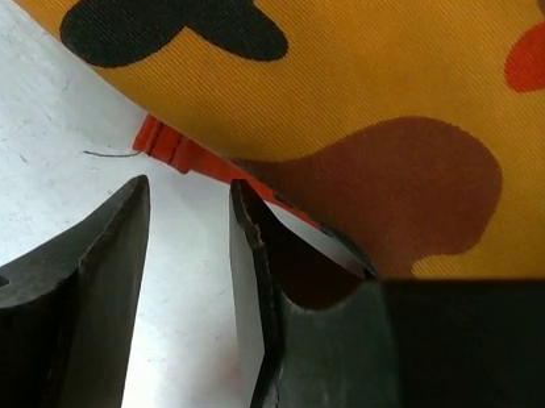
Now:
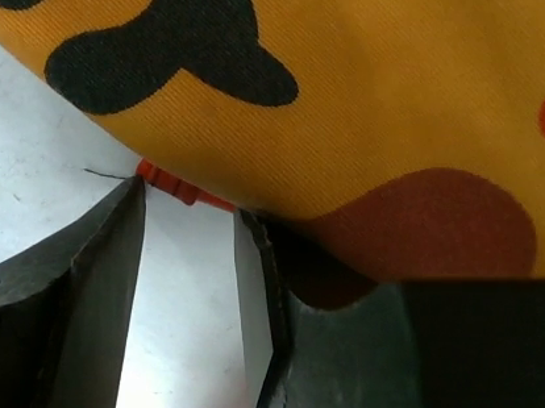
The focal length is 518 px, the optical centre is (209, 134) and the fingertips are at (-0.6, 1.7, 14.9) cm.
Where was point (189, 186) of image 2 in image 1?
[187, 143]
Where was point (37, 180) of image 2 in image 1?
[43, 142]
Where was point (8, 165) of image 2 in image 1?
[16, 126]
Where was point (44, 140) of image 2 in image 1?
[51, 101]
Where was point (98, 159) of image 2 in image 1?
[102, 123]
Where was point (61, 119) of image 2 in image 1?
[68, 81]
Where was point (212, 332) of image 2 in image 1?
[205, 297]
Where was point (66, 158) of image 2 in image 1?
[71, 120]
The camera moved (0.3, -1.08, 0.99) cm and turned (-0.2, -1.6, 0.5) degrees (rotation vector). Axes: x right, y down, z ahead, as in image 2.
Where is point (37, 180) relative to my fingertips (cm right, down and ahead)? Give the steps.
Match in image 1: (43, 142)
Lens distortion: small
Without the rotation = (43, 142) rotated by (0.2, 1.6, -0.5) degrees = (59, 142)
Parallax in y = 142 - 180 = -38 px
Pixels from centre = 142 - 134 = 8 px
Depth = (focal length · move down - pixels from centre · move ahead) / parallax = (518 · (-1.08) - 8 · 0.99) / (-38) = (-559.44 - 7.92) / (-38) = -567.36 / (-38) = 14.9 cm
Right of the camera = (x - centre x) · depth / focal length = (37 - 209) · 14.9 / 518 = -4.9 cm
Down from the camera = (y - centre y) · depth / focal length = (180 - 134) · 14.9 / 518 = 1.3 cm
From the fingertips = (right, down, depth) - fingertips = (-4.9, 1.3, 14.9) - (-0.6, 1.7, 14.9) = (-4.3, -0.4, 0.0) cm
Would closing now pinch that exact spot? maybe
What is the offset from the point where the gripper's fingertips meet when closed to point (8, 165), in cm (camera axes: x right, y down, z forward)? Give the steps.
Match in image 1: (16, 126)
Lens distortion: small
Without the rotation = (16, 126) rotated by (0.2, 1.6, -0.5) degrees = (32, 126)
Parallax in y = 126 - 165 = -39 px
Pixels from centre = 126 - 134 = -8 px
Depth = (focal length · move down - pixels from centre · move ahead) / parallax = (518 · (-1.08) - (-8) · 0.99) / (-39) = (-559.44 - (-7.92)) / (-39) = -551.52 / (-39) = 14.1 cm
Right of the camera = (x - centre x) · depth / focal length = (8 - 209) · 14.1 / 518 = -5.5 cm
Down from the camera = (y - centre y) · depth / focal length = (165 - 134) · 14.1 / 518 = 0.8 cm
From the fingertips = (right, down, depth) - fingertips = (-5.5, 0.8, 14.1) - (-0.6, 1.7, 14.9) = (-4.9, -0.9, -0.8) cm
Would closing now pinch that exact spot? maybe
